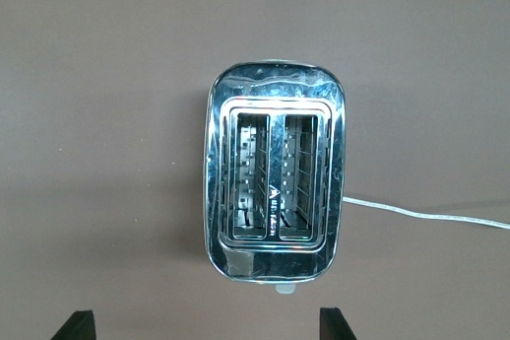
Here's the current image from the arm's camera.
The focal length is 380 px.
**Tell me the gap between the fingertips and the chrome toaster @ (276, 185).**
Around 0.265 meters

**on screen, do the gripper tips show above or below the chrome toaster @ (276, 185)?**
Below

